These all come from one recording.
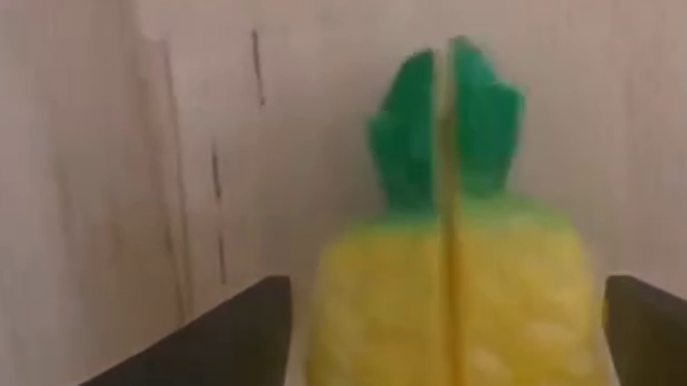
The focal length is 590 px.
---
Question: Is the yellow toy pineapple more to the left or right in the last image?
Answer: Right

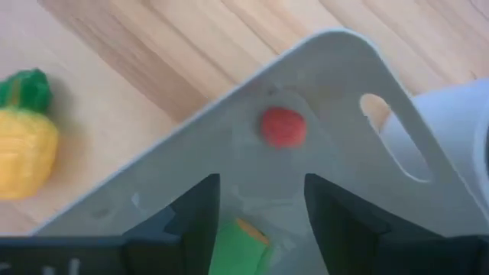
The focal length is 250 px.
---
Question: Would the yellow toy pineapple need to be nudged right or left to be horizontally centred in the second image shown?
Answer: Right

